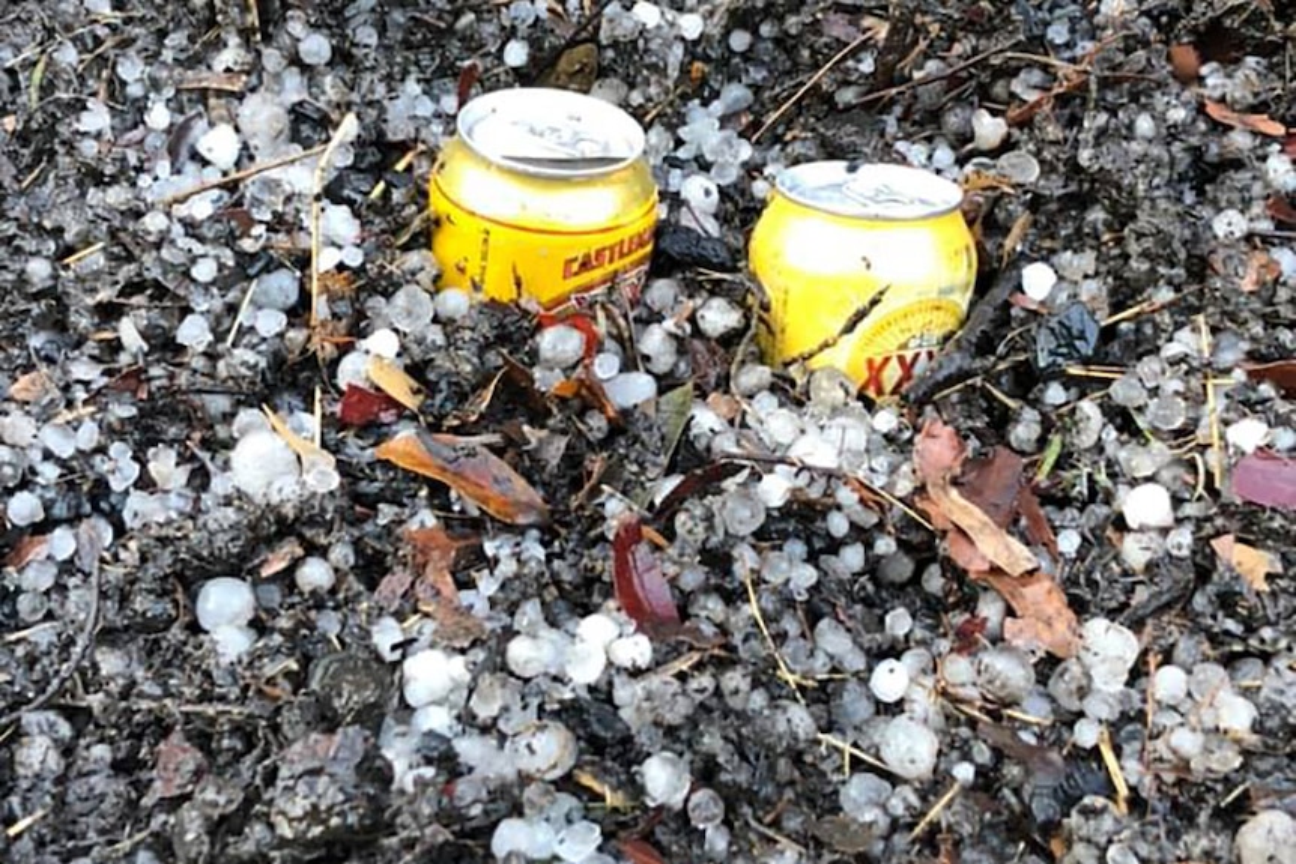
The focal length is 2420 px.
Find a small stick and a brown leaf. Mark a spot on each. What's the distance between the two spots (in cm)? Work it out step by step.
Small stick: pixel (317, 205), depth ≈ 70.8 cm
Brown leaf: pixel (468, 474), depth ≈ 64.2 cm
Difference across the image ≈ 9.2 cm
Depth difference = 70.8 − 64.2 = 6.6 cm
Total distance = √(difference across the image² + depth difference²) = √(9.2² + 6.6²) = 11.3 cm
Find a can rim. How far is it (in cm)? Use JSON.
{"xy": [552, 111], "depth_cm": 70.4}
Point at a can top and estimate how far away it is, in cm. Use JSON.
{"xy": [551, 132], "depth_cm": 69.7}
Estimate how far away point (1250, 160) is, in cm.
75.2
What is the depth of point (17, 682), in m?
0.607
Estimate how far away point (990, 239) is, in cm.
74.7
